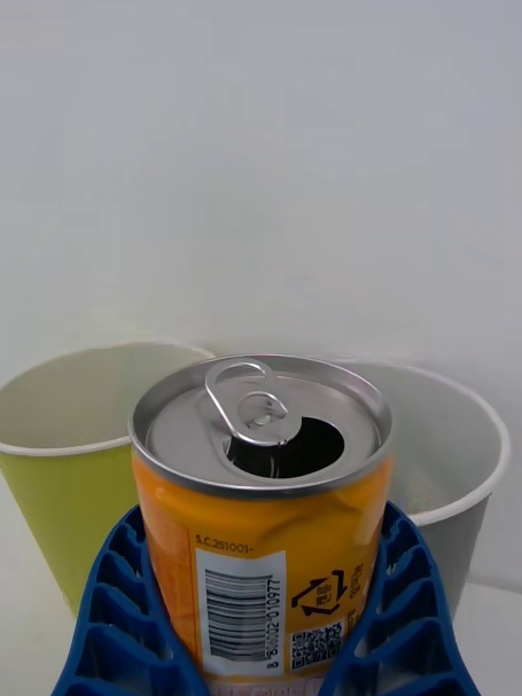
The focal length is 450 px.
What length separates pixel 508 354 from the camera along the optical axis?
1.171ft

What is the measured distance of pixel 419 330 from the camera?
0.38m

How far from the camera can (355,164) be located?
13.73 inches

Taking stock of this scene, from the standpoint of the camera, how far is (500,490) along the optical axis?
1.325 feet

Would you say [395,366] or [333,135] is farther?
[395,366]

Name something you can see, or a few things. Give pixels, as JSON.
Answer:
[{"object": "small slim orange-and-white drink can", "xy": [264, 521]}]

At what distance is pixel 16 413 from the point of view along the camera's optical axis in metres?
0.40

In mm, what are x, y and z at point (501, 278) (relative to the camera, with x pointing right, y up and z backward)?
(181, 53, -338)

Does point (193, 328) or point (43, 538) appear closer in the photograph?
point (43, 538)

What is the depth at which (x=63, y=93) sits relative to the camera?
1.362ft

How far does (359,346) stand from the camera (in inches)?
15.81

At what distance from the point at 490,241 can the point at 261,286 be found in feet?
0.62

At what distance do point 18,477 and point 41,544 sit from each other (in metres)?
0.09

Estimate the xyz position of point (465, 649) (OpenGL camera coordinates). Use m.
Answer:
(0.178, -0.262, -0.385)

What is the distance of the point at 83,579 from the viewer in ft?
1.25

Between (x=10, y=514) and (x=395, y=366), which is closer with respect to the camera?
(x=395, y=366)

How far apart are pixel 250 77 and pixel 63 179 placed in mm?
213

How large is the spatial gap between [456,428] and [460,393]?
0.03 meters
